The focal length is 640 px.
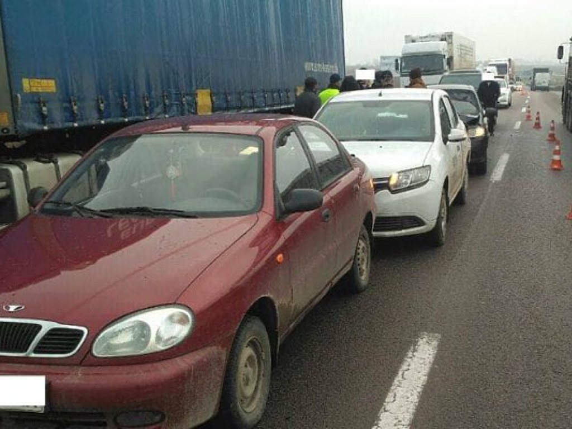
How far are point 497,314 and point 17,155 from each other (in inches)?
216

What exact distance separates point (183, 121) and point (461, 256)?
3.32 m

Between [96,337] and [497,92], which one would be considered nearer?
[96,337]

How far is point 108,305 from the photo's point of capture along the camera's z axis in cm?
268

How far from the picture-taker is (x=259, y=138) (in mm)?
4059

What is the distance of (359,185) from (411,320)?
114 centimetres

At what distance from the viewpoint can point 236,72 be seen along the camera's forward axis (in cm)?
1112

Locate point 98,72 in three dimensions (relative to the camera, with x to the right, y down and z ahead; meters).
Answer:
(-2.22, -1.69, 7.64)

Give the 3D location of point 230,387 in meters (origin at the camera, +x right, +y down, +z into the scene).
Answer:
(-0.25, 0.79, 2.95)

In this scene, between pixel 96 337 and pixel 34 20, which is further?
pixel 34 20

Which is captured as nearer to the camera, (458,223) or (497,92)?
(458,223)

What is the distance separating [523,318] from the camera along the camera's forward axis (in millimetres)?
4754

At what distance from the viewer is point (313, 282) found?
4.03 metres

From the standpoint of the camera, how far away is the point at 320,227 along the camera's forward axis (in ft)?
13.7

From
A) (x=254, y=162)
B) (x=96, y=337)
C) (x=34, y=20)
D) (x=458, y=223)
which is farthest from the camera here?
(x=458, y=223)

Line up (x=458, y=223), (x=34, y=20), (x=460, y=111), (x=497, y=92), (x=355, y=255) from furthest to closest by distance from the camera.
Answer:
(x=497, y=92) > (x=460, y=111) > (x=458, y=223) > (x=34, y=20) > (x=355, y=255)

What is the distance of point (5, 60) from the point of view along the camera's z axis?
632 centimetres

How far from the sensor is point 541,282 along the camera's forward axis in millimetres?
5566

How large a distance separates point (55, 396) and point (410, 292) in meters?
3.49

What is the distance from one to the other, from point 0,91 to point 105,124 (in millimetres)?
1637

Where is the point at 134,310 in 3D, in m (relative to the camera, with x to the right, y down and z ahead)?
(-0.63, 0.40, 2.67)

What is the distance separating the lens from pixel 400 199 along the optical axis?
247 inches

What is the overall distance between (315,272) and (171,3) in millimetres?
6304
